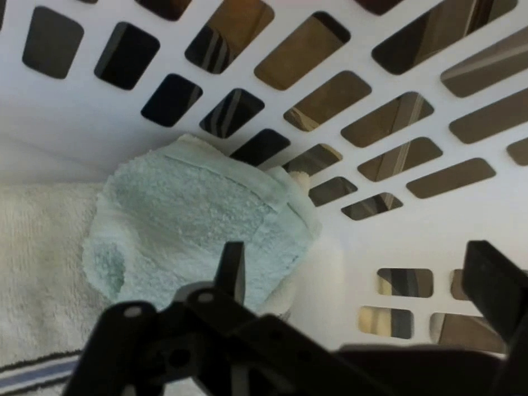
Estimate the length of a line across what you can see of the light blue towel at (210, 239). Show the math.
Physical size: about 12.3 cm
Edge pixels: (98, 199), (292, 268)
Apparent size = sqrt((292 - 98)^2 + (268 - 199)^2) = 206 px
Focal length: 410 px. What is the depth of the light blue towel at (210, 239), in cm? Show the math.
Depth = focal length * physical size / apparent size = 410 * 12.3 / 206 = 24.5 cm
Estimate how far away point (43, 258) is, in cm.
22.7
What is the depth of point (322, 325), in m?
0.343
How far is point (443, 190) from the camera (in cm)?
27.9
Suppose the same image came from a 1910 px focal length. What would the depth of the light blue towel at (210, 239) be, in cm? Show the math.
Depth = focal length * physical size / apparent size = 1910 * 12.3 / 206 = 114.0 cm
